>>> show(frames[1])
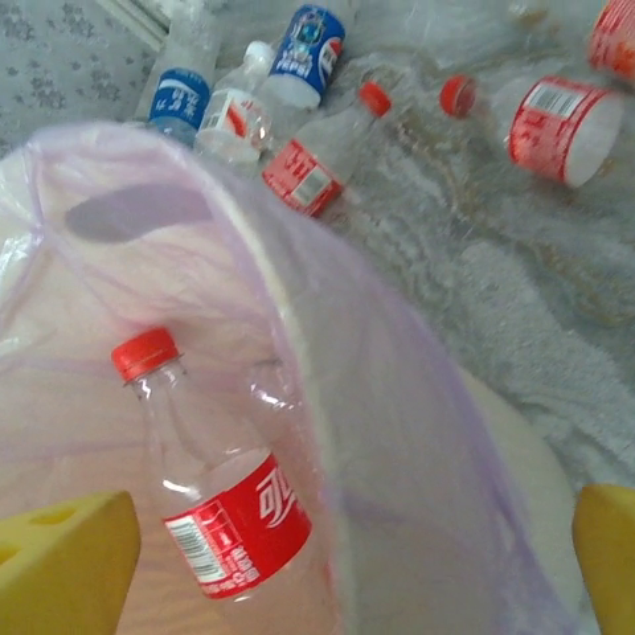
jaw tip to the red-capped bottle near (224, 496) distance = 16.2 centimeters
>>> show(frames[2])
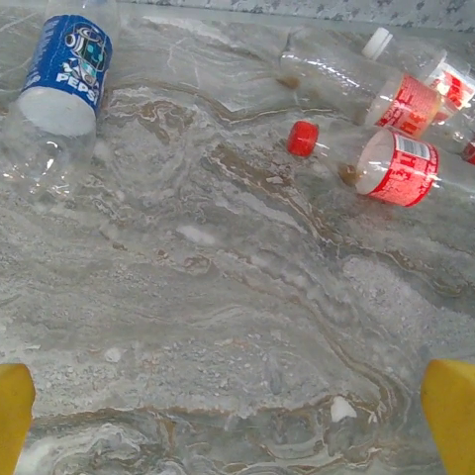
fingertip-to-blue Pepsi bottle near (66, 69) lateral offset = 11.8 centimeters left
